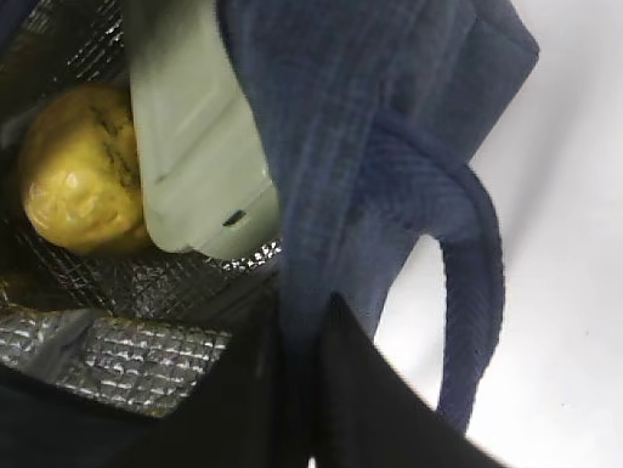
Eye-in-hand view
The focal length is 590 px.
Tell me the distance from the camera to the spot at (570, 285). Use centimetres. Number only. 26.1
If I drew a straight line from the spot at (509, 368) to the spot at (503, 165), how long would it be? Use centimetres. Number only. 8.9
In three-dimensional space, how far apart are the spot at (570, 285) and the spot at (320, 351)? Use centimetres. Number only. 19.7
